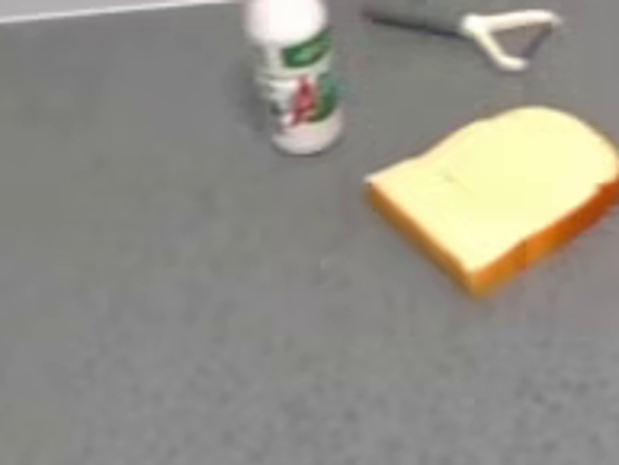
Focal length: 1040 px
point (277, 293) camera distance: 61.5 cm
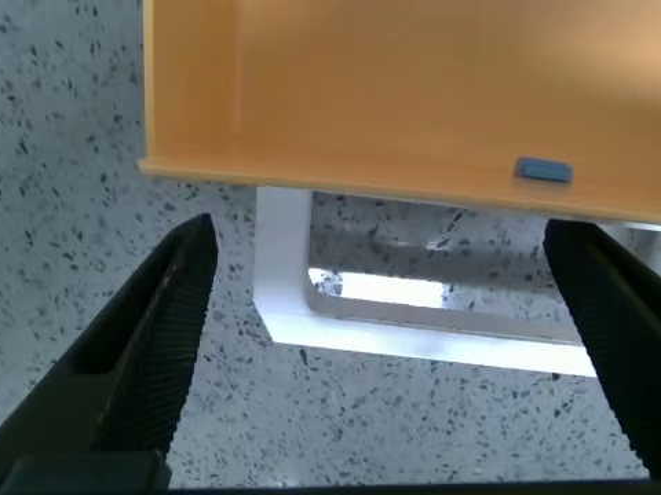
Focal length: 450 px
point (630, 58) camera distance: 12.4 cm
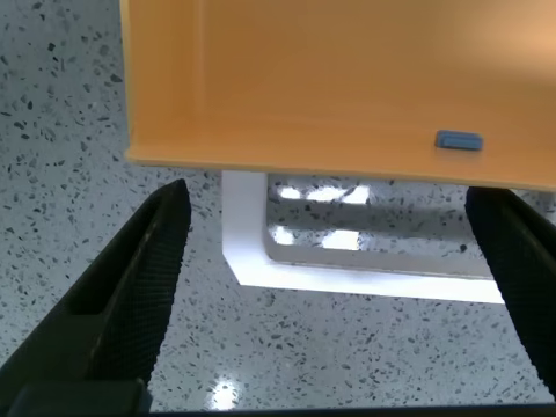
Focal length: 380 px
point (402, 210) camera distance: 16.8 cm
